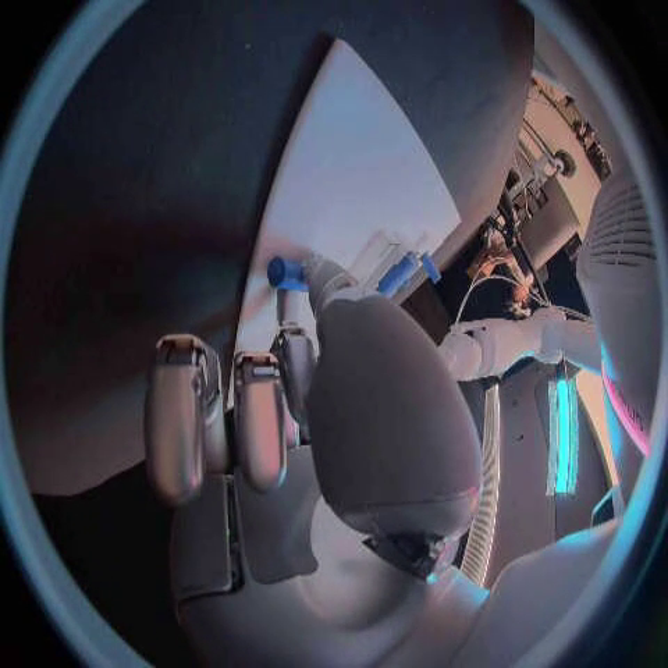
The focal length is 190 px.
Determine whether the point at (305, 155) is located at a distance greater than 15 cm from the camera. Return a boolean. false
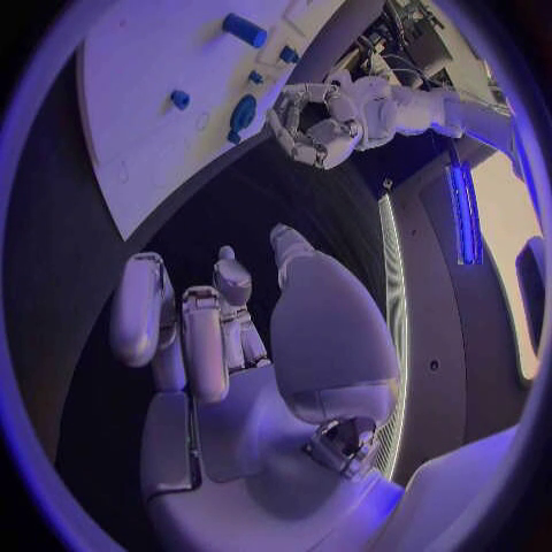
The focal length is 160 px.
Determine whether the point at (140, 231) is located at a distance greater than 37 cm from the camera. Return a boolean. false
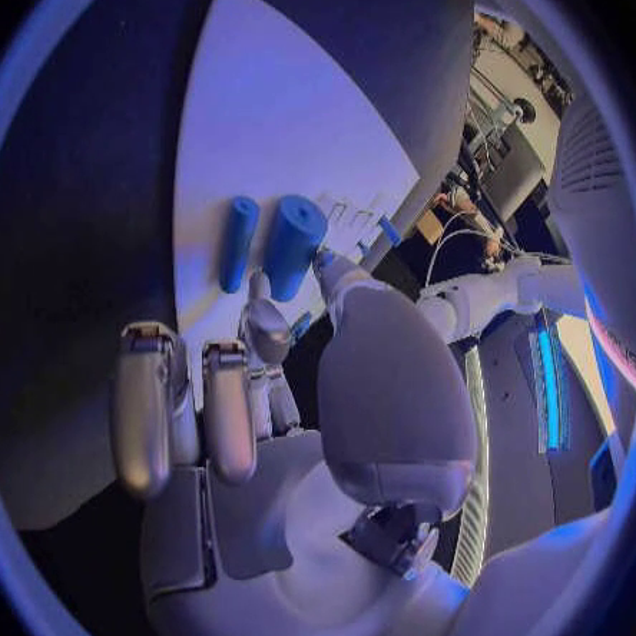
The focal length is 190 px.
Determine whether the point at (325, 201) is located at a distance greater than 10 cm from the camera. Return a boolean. true
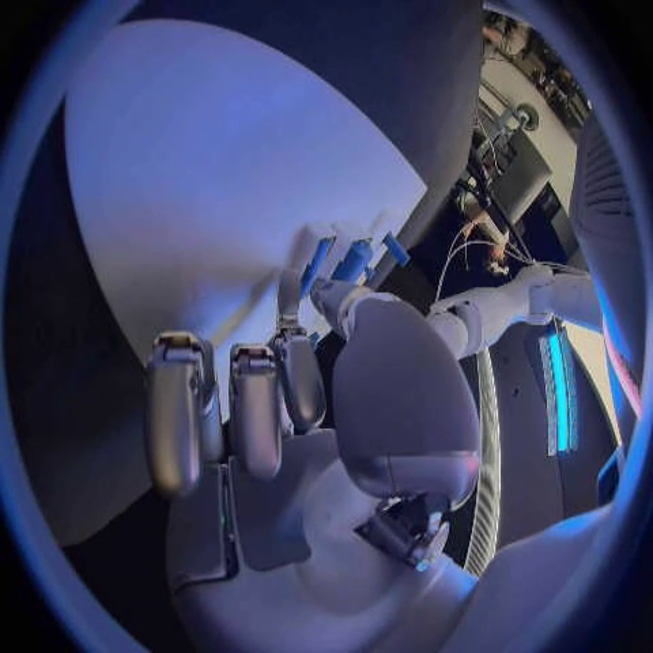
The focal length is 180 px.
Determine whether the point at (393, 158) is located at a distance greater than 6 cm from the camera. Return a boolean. true
